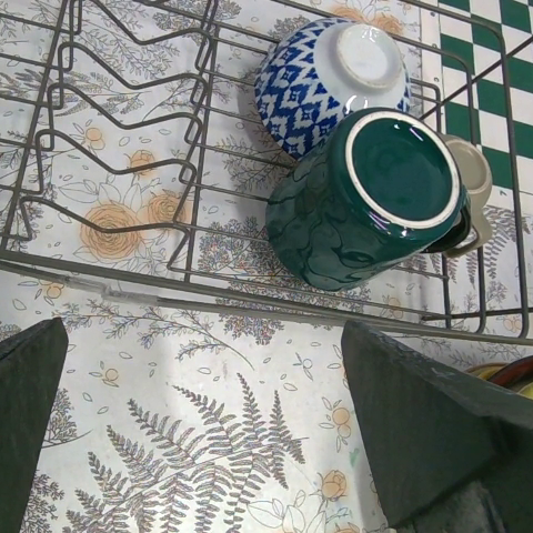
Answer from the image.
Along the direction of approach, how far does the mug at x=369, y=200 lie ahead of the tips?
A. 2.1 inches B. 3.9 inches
B
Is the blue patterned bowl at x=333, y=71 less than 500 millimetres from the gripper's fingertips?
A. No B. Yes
B
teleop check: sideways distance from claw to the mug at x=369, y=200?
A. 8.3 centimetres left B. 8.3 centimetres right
B
